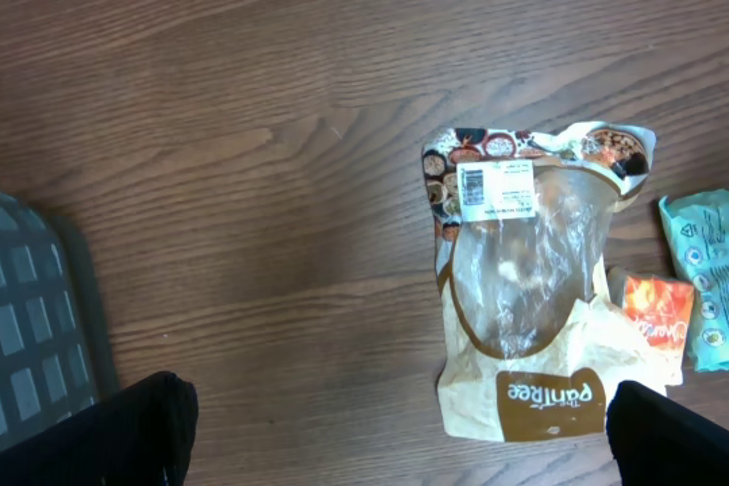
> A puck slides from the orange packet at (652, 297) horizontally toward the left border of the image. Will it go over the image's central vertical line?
Yes.
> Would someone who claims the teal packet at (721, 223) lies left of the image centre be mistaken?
Yes.
